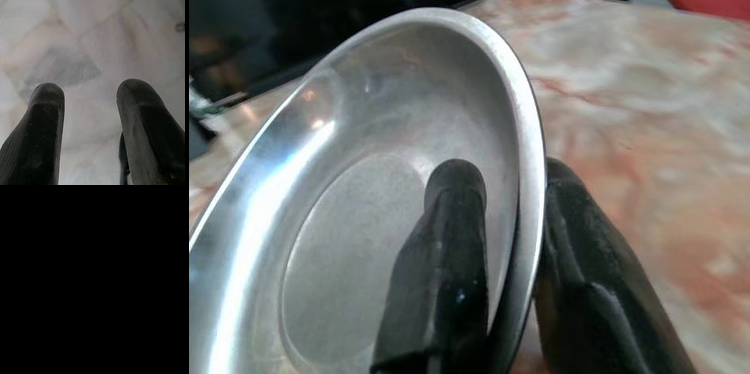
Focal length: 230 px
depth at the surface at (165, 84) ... 26.4 inches.
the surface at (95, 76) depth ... 26.7 inches.
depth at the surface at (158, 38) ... 27.0 inches.
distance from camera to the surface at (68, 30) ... 27.2 inches.
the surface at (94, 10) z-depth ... 27.4 inches.
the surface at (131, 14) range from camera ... 27.4 inches.
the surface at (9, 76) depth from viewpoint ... 27.1 inches.
